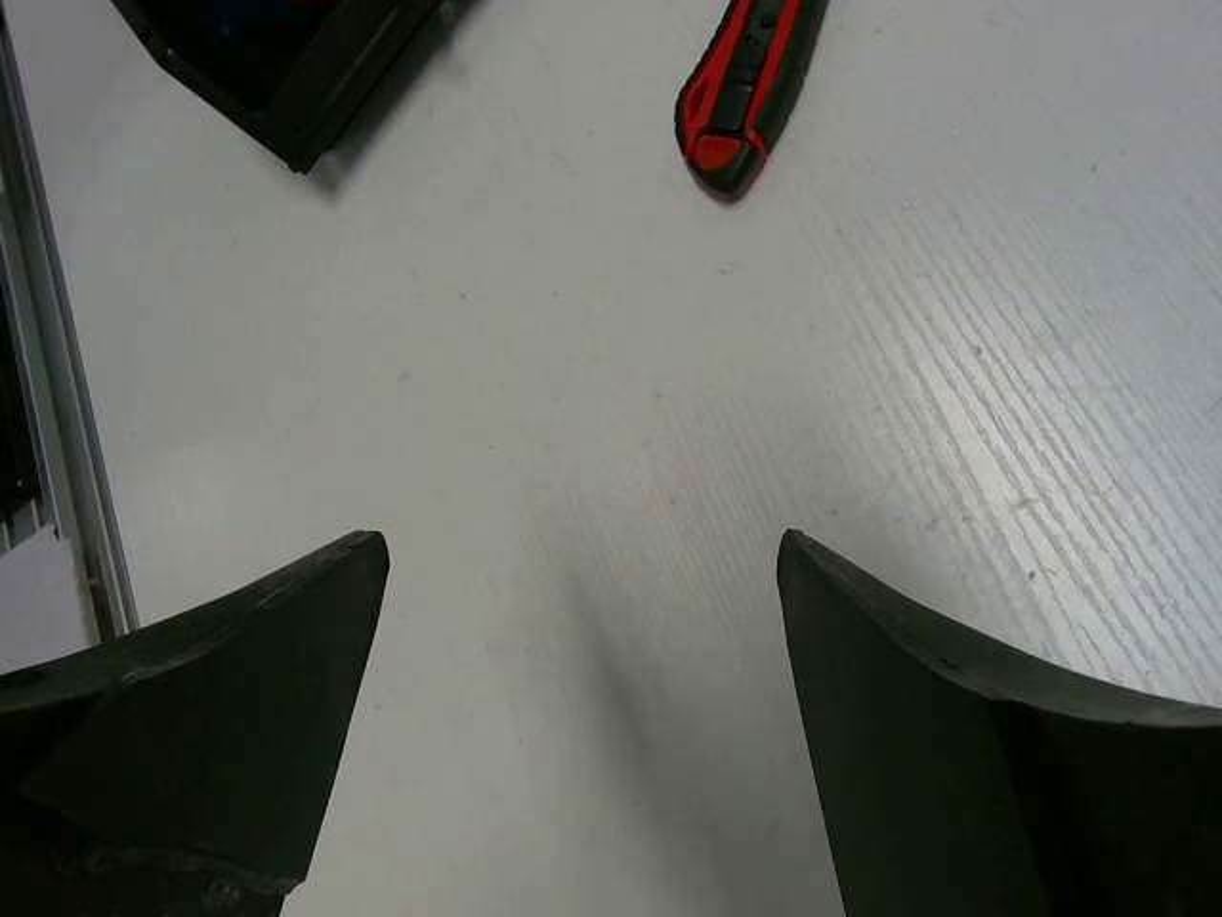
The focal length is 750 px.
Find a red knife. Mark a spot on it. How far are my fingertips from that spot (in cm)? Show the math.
Where the fingertips would meet: pixel (579, 553), depth ≈ 14.9 cm
Red knife: pixel (739, 96), depth ≈ 26.3 cm
Forward = object depth - fingertip depth = 26.3 - 14.9 = 11.4 cm
Right of the fingertips ≈ 5.2 cm
Down from the fingertips ≈ -14.9 cm
Straight-line distance = √(forward² + right² + down²) = √(11.4² + 5.2² + (-14.9)²) = 19.5 cm
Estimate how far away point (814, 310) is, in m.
0.26
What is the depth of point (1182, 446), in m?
0.21
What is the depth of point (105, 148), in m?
0.45
